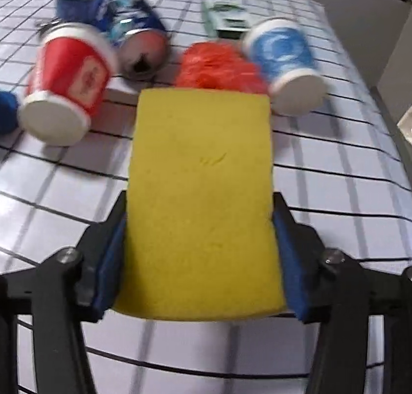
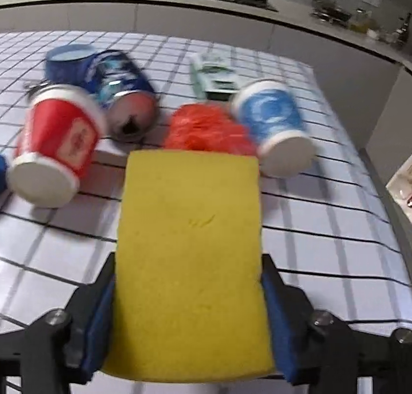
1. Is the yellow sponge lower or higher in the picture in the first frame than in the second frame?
higher
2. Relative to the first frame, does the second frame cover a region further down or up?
up
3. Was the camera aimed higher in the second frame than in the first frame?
yes
